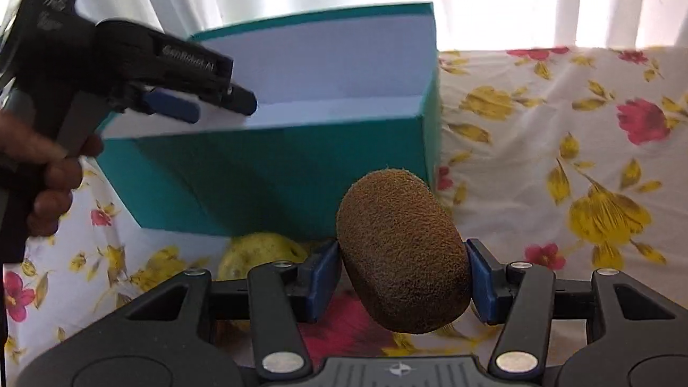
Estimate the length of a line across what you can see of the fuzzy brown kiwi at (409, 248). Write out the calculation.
True size ≈ 3.9 cm
Endpoints: (349, 278), (454, 226)
Apparent size = √((454 - 349)² + (278 - 226)²) = 117 px
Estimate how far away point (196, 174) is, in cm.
25.5
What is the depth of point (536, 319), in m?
0.070
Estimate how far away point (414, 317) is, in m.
0.113
